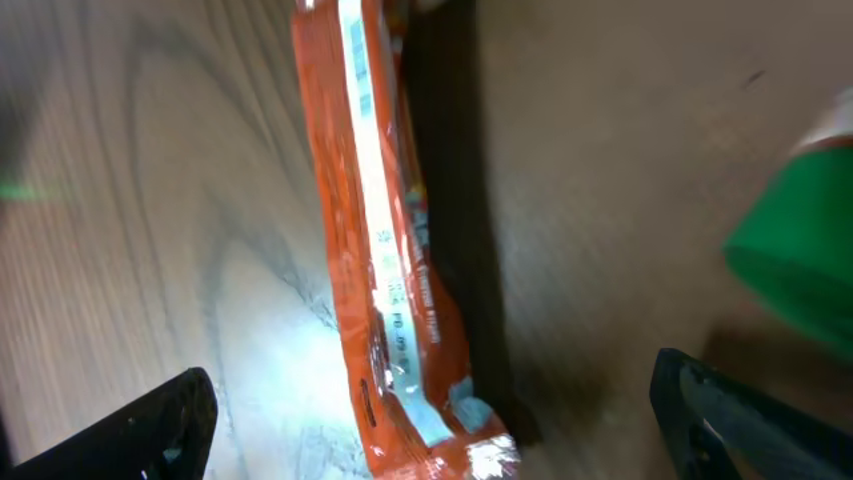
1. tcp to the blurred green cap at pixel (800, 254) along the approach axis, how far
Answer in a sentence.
Counting only the direction the gripper points, the blurred green cap at pixel (800, 254) is ahead of the jaw tips by 2.9 cm.
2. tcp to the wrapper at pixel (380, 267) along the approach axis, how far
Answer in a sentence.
Counting only the direction the gripper points, the wrapper at pixel (380, 267) is ahead of the jaw tips by 3.3 cm.
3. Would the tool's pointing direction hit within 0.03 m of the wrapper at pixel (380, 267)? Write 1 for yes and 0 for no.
1
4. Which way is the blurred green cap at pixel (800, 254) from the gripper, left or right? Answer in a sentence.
To line up with the blurred green cap at pixel (800, 254), the gripper must shift right.
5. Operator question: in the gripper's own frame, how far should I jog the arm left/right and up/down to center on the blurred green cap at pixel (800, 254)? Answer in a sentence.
To center the blurred green cap at pixel (800, 254) on the tool axis, the gripper moves 9.9 cm to the right and 2.1 cm up.
